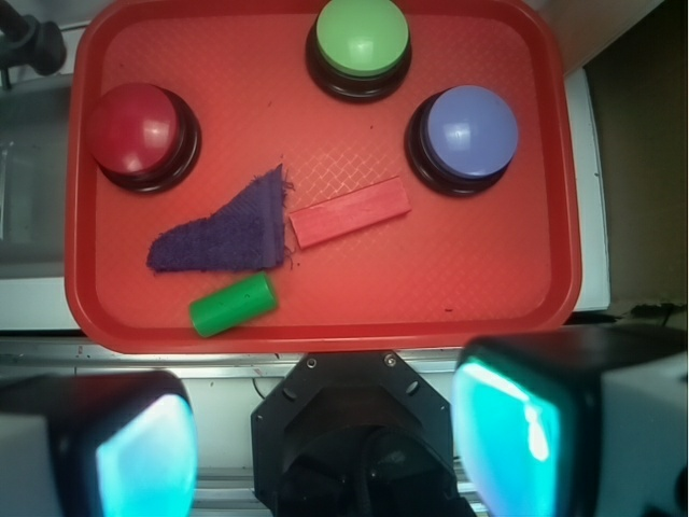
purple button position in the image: (468, 131)
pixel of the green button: (363, 36)
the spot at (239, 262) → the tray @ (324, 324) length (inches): 3.2
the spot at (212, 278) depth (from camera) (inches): 11.0
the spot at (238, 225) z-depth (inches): 10.9
